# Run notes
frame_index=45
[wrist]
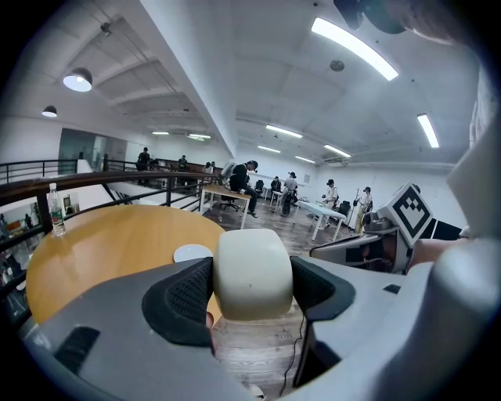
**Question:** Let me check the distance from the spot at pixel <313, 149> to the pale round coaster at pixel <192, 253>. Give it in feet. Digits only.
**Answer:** 21.9

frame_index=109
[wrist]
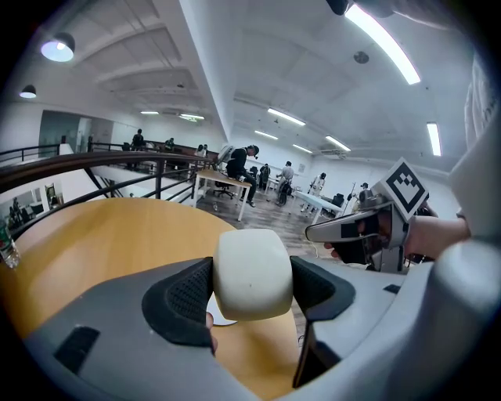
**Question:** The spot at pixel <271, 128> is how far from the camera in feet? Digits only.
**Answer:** 17.6

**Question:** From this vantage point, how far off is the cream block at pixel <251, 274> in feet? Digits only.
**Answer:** 0.2

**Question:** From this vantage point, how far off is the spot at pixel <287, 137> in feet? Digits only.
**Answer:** 18.3

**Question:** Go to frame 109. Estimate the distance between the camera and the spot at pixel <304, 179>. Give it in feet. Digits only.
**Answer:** 20.1

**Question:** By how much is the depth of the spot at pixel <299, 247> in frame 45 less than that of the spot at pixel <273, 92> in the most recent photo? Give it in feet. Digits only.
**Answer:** 2.2

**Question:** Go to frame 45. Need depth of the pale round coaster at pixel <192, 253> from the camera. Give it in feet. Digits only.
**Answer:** 1.4

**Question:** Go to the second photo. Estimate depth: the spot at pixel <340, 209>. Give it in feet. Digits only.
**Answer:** 8.5

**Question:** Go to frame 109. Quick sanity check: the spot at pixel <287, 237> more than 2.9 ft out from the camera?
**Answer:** yes

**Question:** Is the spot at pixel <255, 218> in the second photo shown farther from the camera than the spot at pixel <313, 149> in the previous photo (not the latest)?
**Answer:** no

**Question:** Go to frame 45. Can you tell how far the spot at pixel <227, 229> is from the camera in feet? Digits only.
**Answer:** 7.7

